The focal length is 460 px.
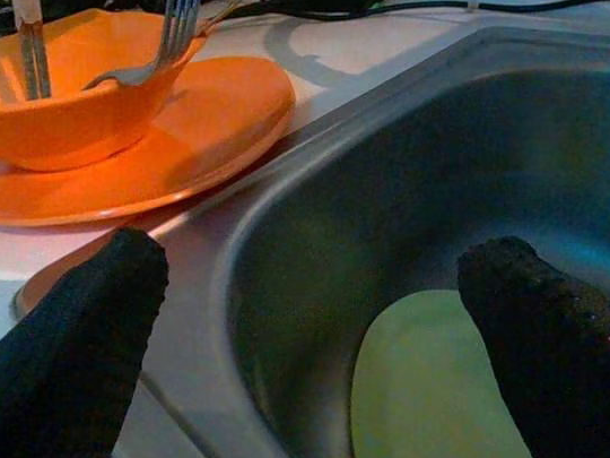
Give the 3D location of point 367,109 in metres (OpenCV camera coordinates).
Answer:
(0.043, -0.083, 0.314)

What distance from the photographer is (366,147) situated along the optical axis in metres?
0.29

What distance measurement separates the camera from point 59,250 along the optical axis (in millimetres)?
219

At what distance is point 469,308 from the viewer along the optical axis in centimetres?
10.1

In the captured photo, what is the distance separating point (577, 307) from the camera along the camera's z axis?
7.2 centimetres

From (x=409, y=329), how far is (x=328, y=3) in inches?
14.79

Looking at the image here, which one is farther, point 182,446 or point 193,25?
point 193,25

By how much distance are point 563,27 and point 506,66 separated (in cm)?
8.8

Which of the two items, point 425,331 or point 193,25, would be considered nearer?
point 193,25

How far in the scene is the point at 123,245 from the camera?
90mm

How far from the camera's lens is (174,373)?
15.8cm

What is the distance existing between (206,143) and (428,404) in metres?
0.22

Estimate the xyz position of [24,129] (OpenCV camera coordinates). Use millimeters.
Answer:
(-138, -49, 217)

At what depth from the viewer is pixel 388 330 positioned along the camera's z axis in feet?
1.17

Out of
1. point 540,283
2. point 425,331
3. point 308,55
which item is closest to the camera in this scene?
point 540,283

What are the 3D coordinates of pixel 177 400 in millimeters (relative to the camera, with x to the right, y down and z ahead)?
(-42, 56, 148)

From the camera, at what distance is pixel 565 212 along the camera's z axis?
15.30 inches

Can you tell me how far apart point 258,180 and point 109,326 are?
182 mm

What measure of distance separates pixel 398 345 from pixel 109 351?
0.30 metres

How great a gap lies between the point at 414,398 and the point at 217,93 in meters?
0.25

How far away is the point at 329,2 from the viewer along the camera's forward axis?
51.4 centimetres

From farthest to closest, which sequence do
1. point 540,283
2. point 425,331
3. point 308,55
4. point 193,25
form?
point 308,55, point 425,331, point 193,25, point 540,283

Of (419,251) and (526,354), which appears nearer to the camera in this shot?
(526,354)
